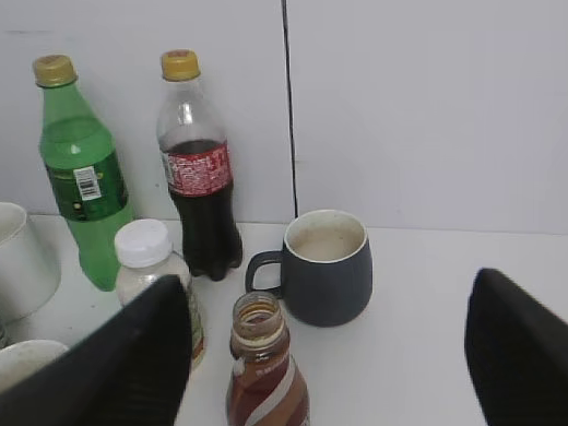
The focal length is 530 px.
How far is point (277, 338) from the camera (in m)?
0.316
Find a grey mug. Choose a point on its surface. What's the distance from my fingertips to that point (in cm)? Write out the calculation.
Where the fingertips would meet: pixel (331, 315), depth ≈ 12.1 cm
Grey mug: pixel (323, 267), depth ≈ 45.1 cm
Forward = object depth − fingertip depth = 45.1 − 12.1 = 33.0 cm
Right of the fingertips ≈ -1.0 cm
Down from the fingertips ≈ 2.9 cm
Total distance = √(forward² + right² + down²) = √(33.0² + (-1.0)² + 2.9²) = 33.1 cm
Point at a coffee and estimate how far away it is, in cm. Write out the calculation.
Pixel: (269, 392)
Edges: (229, 382), (306, 382)
Span in the image = 306 − 229 = 77 px
Actual span ≈ 5.0 cm
Distance from the camera = focal length × actual span ÷ span in the image = 530 × 5.0 ÷ 77 = 34.4 cm
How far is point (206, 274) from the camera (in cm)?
54.9
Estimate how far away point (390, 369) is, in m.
0.461
